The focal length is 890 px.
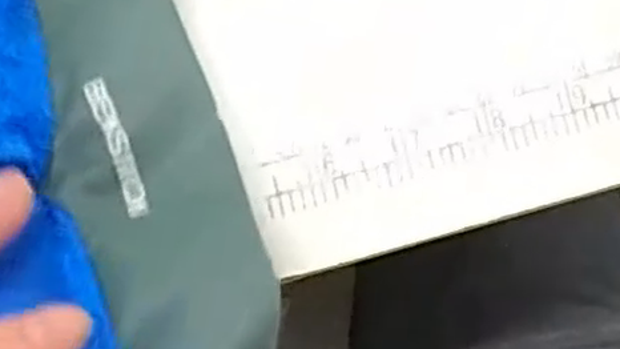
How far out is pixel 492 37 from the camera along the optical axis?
0.860 feet

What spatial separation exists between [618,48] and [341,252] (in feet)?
0.336

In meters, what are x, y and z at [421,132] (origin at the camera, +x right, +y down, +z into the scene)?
(0.033, -0.012, 0.260)

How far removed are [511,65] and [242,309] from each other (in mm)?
110

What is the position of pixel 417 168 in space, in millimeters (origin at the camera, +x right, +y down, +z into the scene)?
(31, -2, 259)

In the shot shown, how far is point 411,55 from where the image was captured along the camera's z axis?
0.868 feet

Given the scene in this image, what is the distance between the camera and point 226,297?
0.210 m

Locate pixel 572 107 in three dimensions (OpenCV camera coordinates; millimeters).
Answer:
(78, -20, 256)

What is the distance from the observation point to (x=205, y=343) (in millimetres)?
204

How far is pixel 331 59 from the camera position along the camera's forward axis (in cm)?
26.7

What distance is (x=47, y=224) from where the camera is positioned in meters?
0.236

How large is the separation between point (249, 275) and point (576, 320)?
0.267 meters

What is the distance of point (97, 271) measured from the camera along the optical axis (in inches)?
9.03

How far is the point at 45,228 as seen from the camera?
235mm

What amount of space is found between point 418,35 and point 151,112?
0.262 ft

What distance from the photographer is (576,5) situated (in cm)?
25.9
